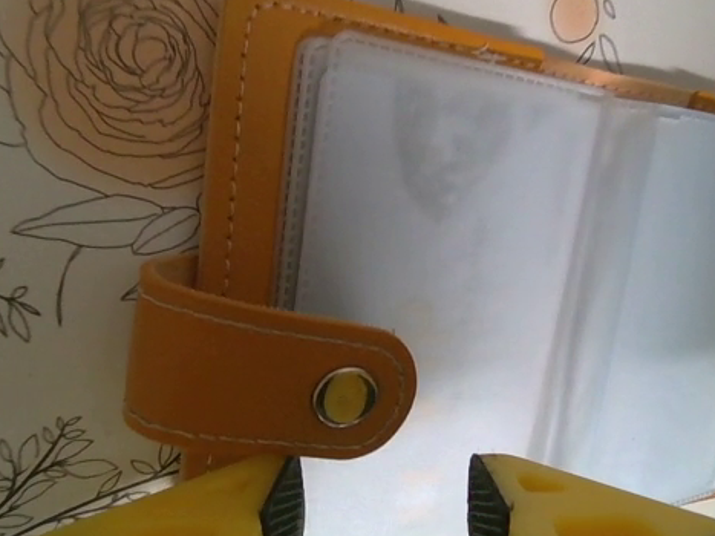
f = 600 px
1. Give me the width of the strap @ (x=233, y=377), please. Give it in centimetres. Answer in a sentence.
The real width of the strap @ (x=233, y=377) is roughly 2.3 cm.
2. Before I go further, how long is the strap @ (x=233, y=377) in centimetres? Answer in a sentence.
The object referred to as the strap @ (x=233, y=377) is roughly 4.0 cm long.
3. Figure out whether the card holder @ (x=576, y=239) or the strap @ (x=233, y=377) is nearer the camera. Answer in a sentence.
The strap @ (x=233, y=377) and the card holder @ (x=576, y=239) differ in depth, and the closer of them is the strap.
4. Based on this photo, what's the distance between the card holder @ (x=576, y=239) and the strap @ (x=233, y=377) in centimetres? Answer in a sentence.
The card holder @ (x=576, y=239) and the strap @ (x=233, y=377) are 7.1 cm apart.
